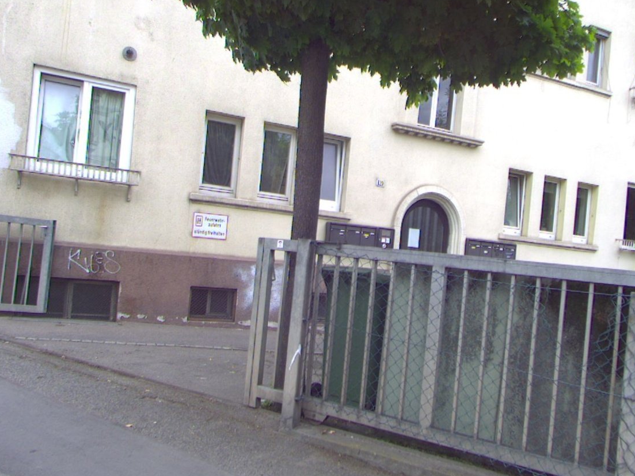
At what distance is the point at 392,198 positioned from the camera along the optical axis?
30.2 feet

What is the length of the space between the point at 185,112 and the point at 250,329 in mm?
3065

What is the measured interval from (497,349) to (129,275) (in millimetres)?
5518

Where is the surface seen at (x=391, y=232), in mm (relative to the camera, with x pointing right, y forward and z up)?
(1188, 9073, 77)

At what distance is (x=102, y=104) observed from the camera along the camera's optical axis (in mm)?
7639

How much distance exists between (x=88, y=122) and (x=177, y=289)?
2.38 metres

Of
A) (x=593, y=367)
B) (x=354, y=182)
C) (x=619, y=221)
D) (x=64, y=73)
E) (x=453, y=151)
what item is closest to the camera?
(x=593, y=367)

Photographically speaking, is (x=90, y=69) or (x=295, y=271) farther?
(x=90, y=69)

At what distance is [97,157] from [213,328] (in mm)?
2692

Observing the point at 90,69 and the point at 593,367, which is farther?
the point at 90,69

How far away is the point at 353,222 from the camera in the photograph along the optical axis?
8.94 m

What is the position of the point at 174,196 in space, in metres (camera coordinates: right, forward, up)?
(-1.94, 7.86, 0.54)

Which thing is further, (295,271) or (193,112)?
(193,112)

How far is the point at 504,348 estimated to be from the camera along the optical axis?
3327 millimetres

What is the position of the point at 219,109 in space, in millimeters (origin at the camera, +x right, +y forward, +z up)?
(-1368, 8077, 1733)

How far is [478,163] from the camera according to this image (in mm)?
9859

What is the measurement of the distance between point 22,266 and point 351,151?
4.77m

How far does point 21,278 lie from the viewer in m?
7.15

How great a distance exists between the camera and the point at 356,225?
8.76 metres

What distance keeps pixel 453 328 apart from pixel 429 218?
7719 mm

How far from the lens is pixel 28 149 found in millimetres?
7206

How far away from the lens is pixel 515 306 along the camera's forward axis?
3.22 m

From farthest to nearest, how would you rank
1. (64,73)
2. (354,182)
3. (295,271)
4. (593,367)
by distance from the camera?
1. (354,182)
2. (64,73)
3. (295,271)
4. (593,367)
